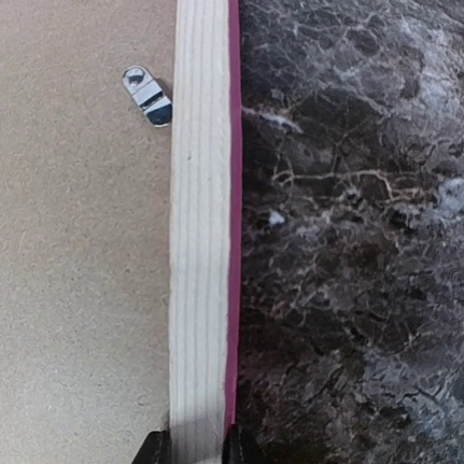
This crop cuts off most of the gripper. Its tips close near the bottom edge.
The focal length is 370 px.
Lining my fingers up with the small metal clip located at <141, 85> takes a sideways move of 1.6 centimetres left.
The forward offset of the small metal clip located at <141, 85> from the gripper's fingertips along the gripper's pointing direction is 4.0 centimetres.
